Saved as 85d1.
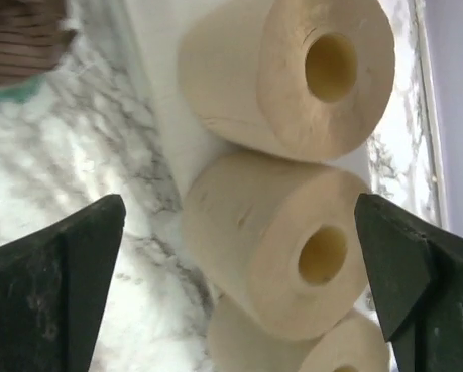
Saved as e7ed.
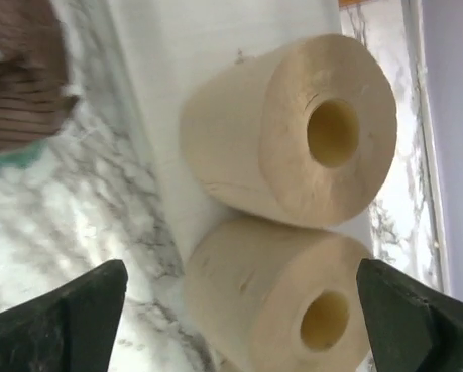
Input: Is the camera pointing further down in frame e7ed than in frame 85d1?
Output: No
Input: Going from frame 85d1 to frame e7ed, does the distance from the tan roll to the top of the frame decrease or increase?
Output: Increase
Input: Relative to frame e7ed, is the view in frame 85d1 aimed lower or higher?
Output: Lower
